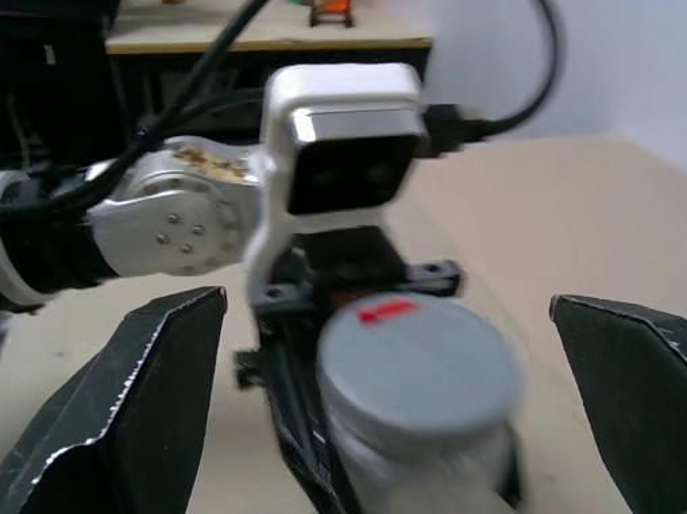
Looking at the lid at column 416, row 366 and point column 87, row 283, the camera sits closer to the lid at column 416, row 366.
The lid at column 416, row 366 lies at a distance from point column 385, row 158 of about 7.0 centimetres.
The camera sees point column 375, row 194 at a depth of 17.7 centimetres.
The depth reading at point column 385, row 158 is 16.2 centimetres.
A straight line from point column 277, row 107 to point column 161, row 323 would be 9.2 centimetres long.
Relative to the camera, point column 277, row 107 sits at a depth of 15.1 centimetres.
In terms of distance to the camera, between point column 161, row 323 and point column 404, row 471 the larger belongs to point column 404, row 471.
